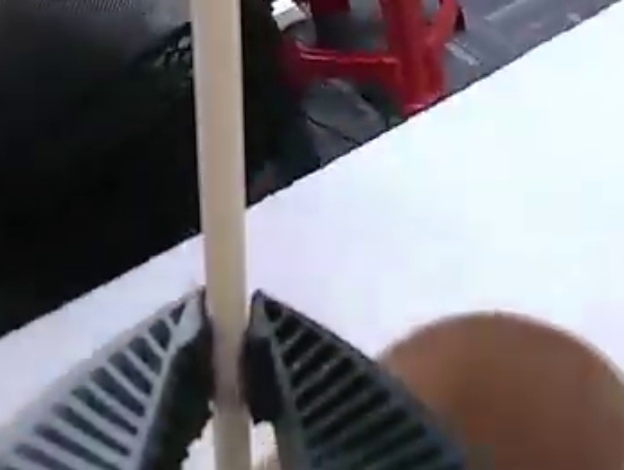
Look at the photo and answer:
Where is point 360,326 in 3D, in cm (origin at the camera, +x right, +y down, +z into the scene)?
(2.5, 4.8, 43.3)

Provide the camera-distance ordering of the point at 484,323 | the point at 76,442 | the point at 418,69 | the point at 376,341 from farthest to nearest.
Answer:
1. the point at 418,69
2. the point at 376,341
3. the point at 484,323
4. the point at 76,442

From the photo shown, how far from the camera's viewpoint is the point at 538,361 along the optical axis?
224 millimetres

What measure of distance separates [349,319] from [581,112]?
0.20 metres

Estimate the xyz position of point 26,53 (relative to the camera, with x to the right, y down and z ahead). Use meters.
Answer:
(-0.254, -0.161, 0.699)

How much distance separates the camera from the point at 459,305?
430mm

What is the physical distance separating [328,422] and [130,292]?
0.39 metres

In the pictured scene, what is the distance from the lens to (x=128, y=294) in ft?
1.57

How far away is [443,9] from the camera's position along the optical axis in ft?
5.53

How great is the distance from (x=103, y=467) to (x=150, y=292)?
39.1 centimetres

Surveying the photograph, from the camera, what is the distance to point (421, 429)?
10.0cm

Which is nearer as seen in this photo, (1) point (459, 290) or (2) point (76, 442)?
(2) point (76, 442)

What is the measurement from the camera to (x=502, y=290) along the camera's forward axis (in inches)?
16.95

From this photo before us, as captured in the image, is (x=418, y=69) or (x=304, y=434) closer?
(x=304, y=434)

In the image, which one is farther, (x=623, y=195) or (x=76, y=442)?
(x=623, y=195)

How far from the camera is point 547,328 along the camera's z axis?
213 mm

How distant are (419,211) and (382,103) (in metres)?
1.16

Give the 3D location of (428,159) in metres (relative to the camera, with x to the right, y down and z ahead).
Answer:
(0.071, -0.046, 0.498)

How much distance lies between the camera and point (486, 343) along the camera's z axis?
0.23 metres

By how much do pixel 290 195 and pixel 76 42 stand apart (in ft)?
1.08

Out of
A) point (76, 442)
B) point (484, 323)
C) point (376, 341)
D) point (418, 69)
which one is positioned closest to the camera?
point (76, 442)

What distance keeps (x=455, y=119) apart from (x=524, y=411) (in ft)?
0.98

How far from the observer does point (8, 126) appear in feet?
2.44
